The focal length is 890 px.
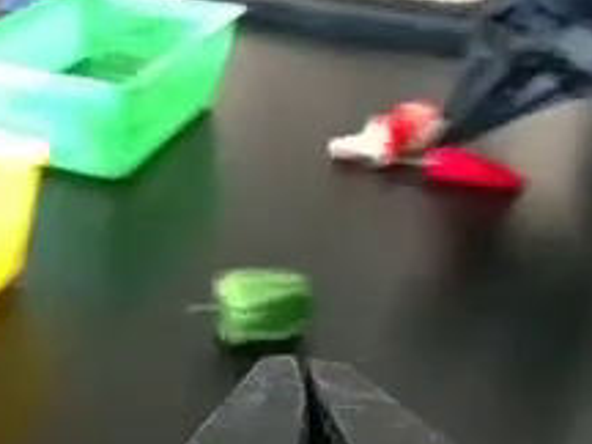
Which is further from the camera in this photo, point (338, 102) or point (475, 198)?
point (338, 102)

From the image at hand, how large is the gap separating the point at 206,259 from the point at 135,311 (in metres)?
0.049

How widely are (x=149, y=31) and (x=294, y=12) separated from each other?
0.178 metres

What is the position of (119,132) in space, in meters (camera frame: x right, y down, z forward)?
(-0.087, -0.043, 0.430)

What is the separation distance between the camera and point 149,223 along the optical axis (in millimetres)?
413

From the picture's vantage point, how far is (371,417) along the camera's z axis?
0.283 ft

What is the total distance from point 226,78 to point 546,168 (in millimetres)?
213

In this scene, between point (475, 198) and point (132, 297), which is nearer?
point (132, 297)

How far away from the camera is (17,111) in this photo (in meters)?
0.436

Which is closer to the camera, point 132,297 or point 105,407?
point 105,407

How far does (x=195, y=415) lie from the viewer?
30.3 centimetres

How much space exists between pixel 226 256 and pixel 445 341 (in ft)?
0.341

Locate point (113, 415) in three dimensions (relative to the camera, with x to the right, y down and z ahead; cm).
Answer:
(-6.3, 6.6, 29.9)

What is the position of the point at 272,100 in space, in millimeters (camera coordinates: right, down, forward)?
(-16, -76, 558)

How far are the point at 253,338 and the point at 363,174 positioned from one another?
0.541 feet

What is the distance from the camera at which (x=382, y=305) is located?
0.371m

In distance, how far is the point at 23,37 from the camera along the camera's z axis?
1.657ft

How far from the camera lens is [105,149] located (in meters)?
0.436

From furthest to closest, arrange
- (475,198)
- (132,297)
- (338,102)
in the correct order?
(338,102), (475,198), (132,297)

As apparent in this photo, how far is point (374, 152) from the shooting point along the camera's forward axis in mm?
485

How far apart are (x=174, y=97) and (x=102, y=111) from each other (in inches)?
2.53

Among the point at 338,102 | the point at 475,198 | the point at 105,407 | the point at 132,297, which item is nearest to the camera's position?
the point at 105,407

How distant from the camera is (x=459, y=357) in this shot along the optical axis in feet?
1.126
